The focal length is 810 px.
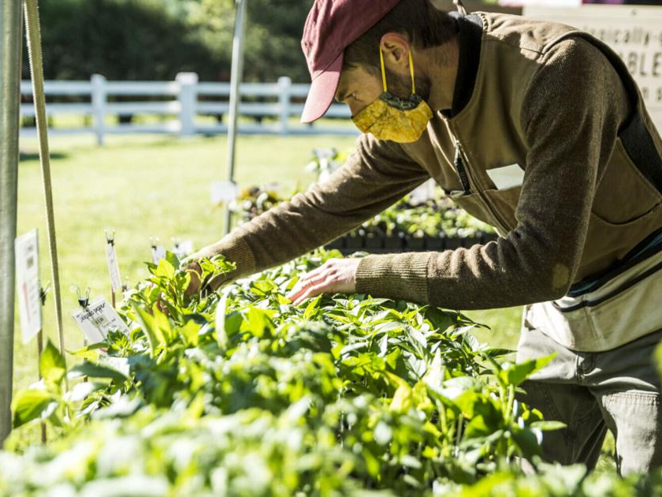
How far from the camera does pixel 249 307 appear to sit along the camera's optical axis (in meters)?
1.42

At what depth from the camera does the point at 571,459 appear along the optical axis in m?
2.09

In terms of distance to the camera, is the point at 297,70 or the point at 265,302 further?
the point at 297,70

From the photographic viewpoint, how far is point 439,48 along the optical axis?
1.71 meters

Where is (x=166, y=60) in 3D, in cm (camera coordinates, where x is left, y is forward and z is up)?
(405, 1998, 464)

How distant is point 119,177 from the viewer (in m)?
9.93

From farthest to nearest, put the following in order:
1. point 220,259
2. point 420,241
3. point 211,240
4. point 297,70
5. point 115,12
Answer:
point 297,70 → point 115,12 → point 211,240 → point 420,241 → point 220,259

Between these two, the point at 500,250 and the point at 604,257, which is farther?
the point at 604,257

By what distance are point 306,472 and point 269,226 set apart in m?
1.20

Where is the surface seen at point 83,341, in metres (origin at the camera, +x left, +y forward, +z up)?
(1.34, 4.41, -0.51)

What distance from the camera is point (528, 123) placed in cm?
157

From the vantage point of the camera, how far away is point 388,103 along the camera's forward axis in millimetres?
1748

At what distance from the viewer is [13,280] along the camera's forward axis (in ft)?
4.24

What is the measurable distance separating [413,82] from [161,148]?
1160 cm

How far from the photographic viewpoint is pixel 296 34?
902 inches

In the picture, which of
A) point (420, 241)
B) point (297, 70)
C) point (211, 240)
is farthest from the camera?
point (297, 70)

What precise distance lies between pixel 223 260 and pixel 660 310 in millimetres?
1011

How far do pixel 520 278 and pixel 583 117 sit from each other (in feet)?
1.06

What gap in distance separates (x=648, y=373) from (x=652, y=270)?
0.78 ft

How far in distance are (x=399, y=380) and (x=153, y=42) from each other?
64.2ft

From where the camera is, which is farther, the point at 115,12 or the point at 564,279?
the point at 115,12

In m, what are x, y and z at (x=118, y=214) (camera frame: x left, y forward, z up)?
(2.02, 7.71, 0.33)

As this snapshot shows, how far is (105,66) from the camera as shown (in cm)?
1893
